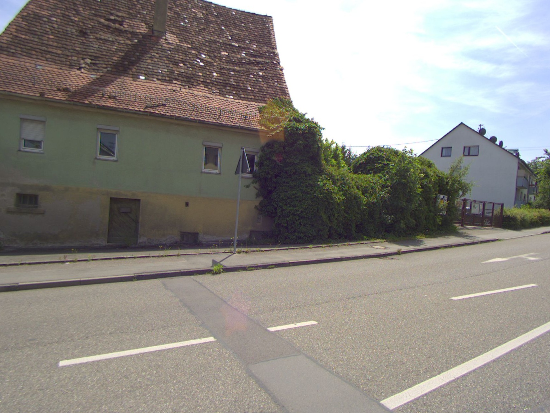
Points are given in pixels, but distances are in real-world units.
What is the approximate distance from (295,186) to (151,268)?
7283mm

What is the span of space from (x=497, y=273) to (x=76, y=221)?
43.5ft

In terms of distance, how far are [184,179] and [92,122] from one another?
376cm

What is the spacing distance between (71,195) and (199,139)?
5.01 m

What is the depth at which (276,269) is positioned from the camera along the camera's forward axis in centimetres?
867

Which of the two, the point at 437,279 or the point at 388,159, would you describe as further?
the point at 388,159

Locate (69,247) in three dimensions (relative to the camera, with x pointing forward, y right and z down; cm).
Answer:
(1166, -719, 139)

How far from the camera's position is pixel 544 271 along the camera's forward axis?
357 inches

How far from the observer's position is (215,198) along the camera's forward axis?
542 inches

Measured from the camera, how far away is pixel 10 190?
36.9 ft

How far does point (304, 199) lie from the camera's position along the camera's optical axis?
1331 cm

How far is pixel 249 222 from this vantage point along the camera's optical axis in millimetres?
14315

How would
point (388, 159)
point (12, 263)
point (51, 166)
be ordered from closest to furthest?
point (12, 263), point (51, 166), point (388, 159)

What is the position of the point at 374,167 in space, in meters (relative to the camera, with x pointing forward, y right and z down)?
(17.80, 5.21, -1.97)

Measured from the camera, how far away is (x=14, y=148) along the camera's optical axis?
11.4 meters

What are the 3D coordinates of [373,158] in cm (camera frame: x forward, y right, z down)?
(1832, 525, -248)

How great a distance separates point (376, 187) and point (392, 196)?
971 millimetres

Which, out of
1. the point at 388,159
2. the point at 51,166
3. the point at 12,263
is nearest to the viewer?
the point at 12,263

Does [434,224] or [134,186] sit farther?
[434,224]

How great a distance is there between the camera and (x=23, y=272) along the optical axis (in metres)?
6.80

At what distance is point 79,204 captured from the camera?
473 inches

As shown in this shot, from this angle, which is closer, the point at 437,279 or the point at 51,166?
the point at 437,279

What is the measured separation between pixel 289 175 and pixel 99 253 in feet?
24.7
